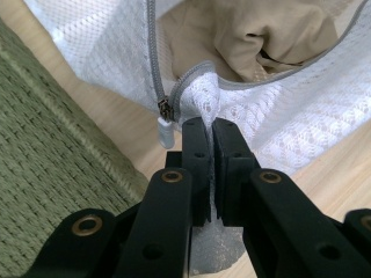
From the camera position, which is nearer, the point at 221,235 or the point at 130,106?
the point at 221,235

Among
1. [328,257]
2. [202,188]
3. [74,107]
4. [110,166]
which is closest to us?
[328,257]

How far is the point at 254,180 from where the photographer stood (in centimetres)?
7.5

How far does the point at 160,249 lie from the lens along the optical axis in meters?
0.052

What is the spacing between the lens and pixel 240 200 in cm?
8.7

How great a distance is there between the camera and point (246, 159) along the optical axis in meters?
0.085

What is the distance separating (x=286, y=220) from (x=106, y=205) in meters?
0.235

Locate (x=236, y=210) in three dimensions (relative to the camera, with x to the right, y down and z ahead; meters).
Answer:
(0.018, 0.025, 0.087)

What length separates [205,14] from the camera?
0.267m

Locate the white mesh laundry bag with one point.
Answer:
(316, 99)

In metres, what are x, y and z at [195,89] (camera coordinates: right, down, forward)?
(0.005, -0.027, 0.136)

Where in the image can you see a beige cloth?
[259,35]

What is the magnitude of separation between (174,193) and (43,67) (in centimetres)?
26.8

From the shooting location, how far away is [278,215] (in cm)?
6.0

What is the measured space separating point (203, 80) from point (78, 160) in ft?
0.610

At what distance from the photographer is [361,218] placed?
6.0 cm

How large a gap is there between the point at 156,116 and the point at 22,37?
0.174 m

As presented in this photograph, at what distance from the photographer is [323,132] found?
139mm

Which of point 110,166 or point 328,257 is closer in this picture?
point 328,257
